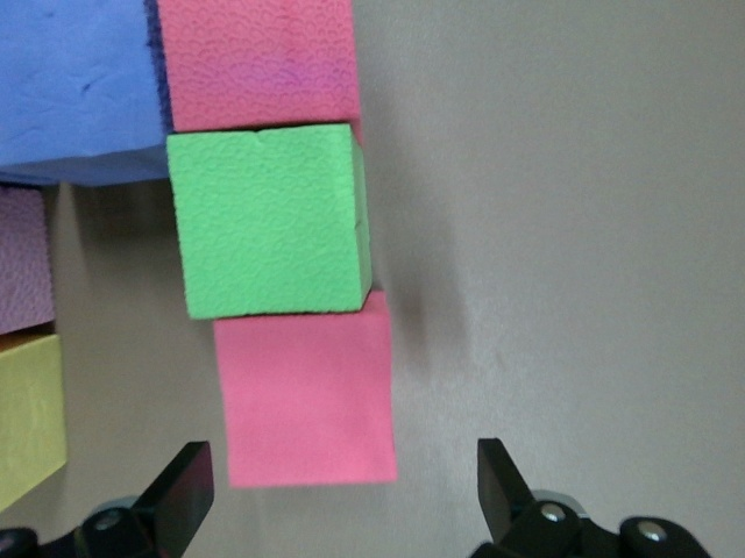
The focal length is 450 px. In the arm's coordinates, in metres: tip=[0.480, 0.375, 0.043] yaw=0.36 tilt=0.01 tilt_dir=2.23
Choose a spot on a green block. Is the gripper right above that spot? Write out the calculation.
Green block: pixel (272, 206)
Spot straight below the gripper: (345, 444)
Error right in the image ≈ -0.021 m
Error up in the image ≈ 0.085 m
Image right, in the arm's axes = (cos(yaw), sin(yaw)) = (cos(0.36), sin(0.36)) = (0.936, 0.352)
Image up, in the arm's axes = (-sin(yaw), cos(yaw)) = (-0.352, 0.936)
Move = error right × image right + error up × image up = -0.021 × (0.936, 0.352) + 0.085 × (-0.352, 0.936) = (-0.050, 0.072) m
New position = tip + move = (0.480, 0.375) + (-0.050, 0.072) = (0.430, 0.447) m
Distance to move = √((-0.050)² + 0.072²) = 0.088 m
Lined up (within 0.02 m)? 0.088 ≥ 0.02, so no
